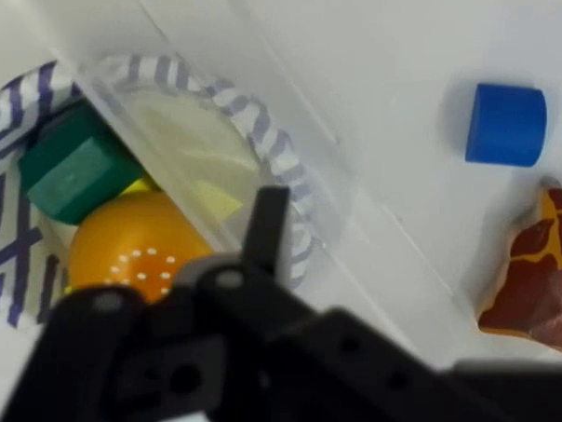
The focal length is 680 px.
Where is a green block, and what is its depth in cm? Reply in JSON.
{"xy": [84, 165], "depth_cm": 27.5}
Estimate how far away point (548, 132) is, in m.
0.316
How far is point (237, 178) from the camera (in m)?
0.297
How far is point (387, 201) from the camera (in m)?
0.325
